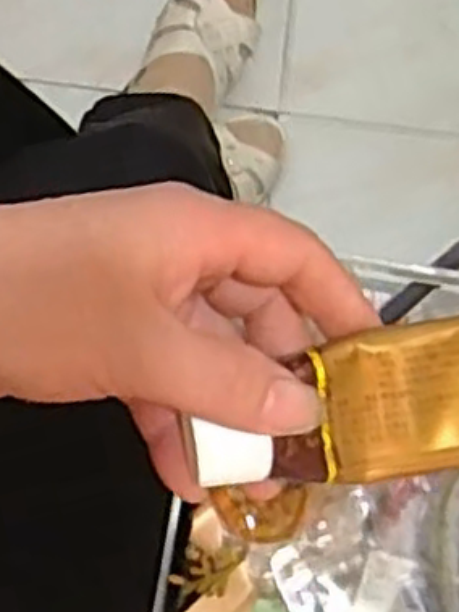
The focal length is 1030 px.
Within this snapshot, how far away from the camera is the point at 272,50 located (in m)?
0.979

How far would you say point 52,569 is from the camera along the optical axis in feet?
1.226

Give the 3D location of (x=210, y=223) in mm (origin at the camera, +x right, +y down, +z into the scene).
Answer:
(-5, -23, 282)

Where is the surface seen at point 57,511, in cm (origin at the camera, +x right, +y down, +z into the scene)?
(-6.2, 7.3, 38.1)

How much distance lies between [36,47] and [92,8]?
7.1 centimetres

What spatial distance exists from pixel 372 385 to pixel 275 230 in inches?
2.12

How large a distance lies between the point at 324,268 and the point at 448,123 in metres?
0.709

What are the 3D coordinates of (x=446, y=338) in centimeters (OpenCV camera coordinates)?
(6.4, 0.9, 31.0)

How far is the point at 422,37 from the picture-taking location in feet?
3.244

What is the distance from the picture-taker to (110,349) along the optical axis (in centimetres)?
26.0

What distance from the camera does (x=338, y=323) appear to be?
0.310m

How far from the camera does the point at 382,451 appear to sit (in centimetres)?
30.8

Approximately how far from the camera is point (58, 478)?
38.5cm

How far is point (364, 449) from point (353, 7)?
77.3cm

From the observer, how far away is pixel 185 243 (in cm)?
27.6

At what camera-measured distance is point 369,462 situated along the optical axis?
0.308 m
